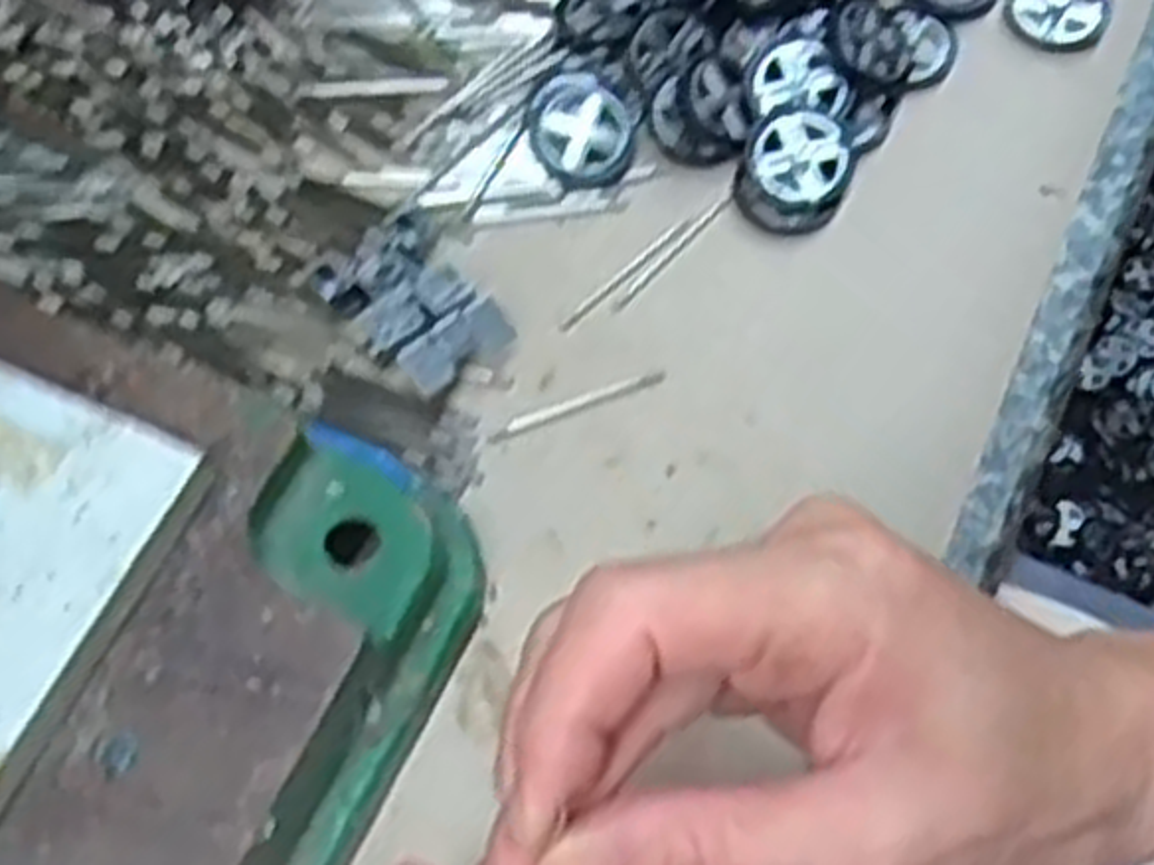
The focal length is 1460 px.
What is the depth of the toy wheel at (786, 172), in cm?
37.6
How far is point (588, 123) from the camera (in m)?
0.376
